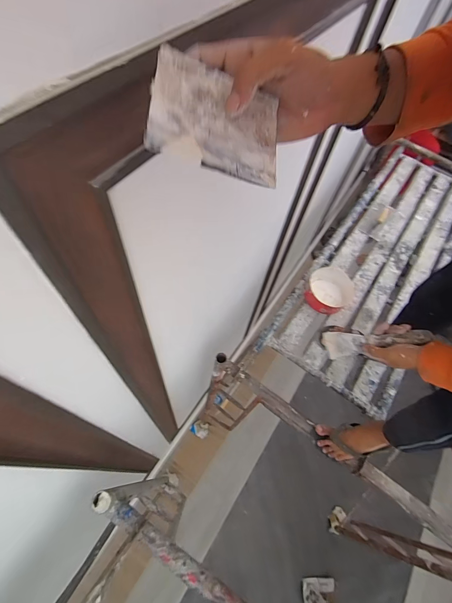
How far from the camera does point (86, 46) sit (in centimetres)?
24.0

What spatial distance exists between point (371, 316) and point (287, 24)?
3.382ft

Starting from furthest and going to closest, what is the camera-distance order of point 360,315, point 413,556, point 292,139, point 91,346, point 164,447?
point 164,447, point 413,556, point 360,315, point 91,346, point 292,139

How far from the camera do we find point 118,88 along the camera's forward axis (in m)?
0.274

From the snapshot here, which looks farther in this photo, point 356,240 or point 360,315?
point 356,240

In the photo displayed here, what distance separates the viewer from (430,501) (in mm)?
2168

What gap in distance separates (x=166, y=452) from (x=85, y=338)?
196.9 centimetres

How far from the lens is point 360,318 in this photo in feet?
4.022

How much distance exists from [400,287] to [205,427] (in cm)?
183.4

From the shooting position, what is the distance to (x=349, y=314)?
3.987 ft

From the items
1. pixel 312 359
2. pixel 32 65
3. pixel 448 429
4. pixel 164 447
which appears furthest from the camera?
pixel 164 447

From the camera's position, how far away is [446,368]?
514 millimetres

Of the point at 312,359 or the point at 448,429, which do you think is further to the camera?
the point at 312,359

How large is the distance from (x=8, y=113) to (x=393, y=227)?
5.314 feet

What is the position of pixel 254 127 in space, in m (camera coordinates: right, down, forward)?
(0.025, -0.152, 0.267)

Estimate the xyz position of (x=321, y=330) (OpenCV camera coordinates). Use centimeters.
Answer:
(36.6, 11.0, 117.2)

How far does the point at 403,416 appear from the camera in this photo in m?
0.773

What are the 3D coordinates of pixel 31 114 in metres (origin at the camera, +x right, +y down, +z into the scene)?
(-0.141, -0.135, 0.221)

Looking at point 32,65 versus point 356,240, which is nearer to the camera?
point 32,65

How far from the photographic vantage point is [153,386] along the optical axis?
899 mm

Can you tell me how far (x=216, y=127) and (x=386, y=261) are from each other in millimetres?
1347

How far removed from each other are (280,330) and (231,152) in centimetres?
95.7

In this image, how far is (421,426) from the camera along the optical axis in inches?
28.16
